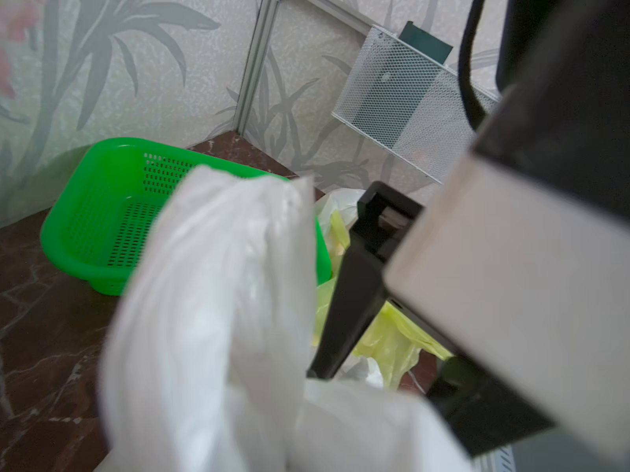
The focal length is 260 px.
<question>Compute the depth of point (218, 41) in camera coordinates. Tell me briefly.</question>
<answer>The picture puts point (218, 41) at a depth of 0.586m.</answer>
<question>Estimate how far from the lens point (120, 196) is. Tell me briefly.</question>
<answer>Point (120, 196) appears at a camera distance of 0.433m.</answer>
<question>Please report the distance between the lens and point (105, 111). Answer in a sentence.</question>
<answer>From where the picture was taken, point (105, 111) is about 0.427m away.</answer>
